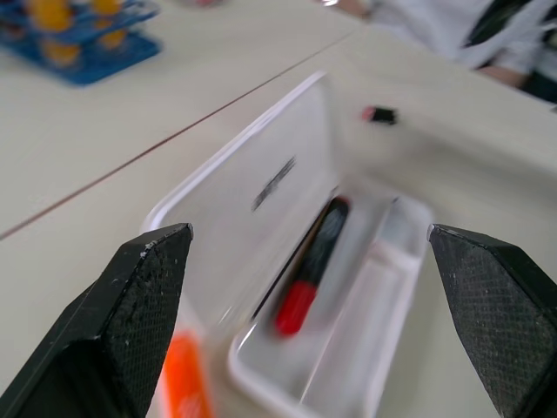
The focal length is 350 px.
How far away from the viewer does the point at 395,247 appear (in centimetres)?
27.6

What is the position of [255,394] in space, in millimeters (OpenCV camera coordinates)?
(-13, 101, 187)

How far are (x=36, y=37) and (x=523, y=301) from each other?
426mm

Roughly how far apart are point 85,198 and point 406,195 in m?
0.276

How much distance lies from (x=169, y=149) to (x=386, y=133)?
240 mm

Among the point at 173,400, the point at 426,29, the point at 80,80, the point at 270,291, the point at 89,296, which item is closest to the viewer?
the point at 89,296

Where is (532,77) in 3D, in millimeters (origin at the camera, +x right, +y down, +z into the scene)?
(590, -312, 786)

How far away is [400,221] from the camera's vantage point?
29.6 cm

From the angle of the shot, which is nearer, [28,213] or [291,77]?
[28,213]

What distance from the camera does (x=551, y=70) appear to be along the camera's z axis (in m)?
0.756

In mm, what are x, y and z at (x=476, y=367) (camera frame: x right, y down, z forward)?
(45, 36, 78)

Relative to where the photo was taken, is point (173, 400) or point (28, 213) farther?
point (28, 213)

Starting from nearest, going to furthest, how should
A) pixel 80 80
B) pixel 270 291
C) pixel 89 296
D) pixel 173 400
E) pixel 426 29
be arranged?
pixel 89 296 → pixel 173 400 → pixel 270 291 → pixel 80 80 → pixel 426 29

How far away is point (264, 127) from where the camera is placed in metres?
0.200

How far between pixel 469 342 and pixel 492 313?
1.3 cm

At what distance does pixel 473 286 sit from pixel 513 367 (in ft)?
0.063

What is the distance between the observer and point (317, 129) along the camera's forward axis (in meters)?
0.263

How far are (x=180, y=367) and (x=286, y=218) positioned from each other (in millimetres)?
113

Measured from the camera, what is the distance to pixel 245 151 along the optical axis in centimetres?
18.8

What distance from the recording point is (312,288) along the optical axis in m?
0.221

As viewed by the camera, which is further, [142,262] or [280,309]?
[280,309]

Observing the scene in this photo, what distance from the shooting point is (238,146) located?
0.182 m

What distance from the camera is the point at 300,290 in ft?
0.713
